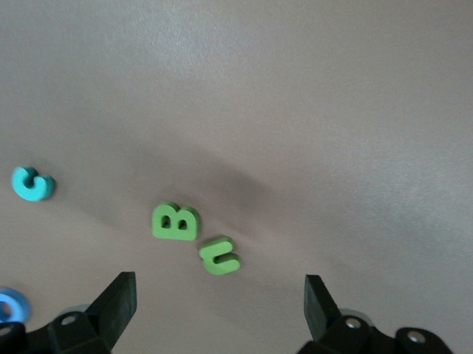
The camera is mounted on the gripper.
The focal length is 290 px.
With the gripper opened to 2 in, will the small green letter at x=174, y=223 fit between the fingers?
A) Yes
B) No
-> A
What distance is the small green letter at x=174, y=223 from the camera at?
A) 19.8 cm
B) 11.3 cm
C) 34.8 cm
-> A
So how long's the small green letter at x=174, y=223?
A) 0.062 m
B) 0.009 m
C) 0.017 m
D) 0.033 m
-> D
